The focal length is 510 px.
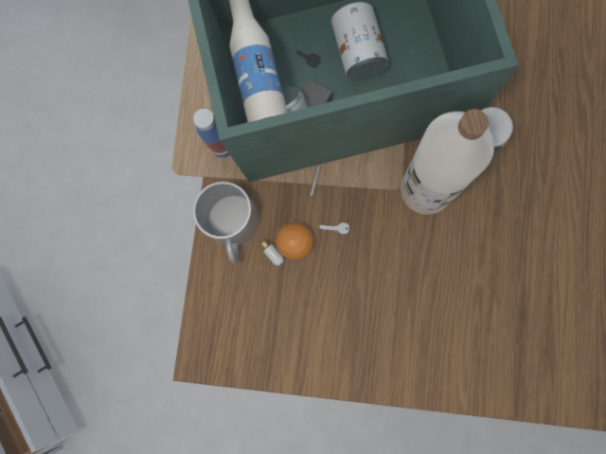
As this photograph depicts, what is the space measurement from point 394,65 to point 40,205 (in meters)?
1.283

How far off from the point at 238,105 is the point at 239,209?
181mm

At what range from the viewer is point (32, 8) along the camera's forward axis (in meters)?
1.787

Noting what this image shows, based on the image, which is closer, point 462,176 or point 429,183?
point 462,176

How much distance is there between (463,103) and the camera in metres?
0.749

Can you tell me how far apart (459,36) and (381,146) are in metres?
0.210

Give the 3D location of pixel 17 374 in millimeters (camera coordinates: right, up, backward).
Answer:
(-711, -367, -1302)

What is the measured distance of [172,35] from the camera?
68.33 inches

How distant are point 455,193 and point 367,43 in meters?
0.297

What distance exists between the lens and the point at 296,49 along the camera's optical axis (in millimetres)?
913

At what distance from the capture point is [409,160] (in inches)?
34.34

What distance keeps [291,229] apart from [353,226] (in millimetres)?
114

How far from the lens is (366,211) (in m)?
0.863

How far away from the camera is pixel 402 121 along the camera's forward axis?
0.764 m

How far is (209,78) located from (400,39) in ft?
1.294

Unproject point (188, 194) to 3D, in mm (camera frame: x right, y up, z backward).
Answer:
(-362, 104, -1641)

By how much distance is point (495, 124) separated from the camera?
72.7 cm

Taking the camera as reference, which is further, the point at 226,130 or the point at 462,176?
the point at 226,130

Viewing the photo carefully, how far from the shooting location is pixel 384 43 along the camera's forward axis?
2.965 ft

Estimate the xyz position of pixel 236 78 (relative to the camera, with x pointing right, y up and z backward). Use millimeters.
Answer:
(-118, 263, -912)
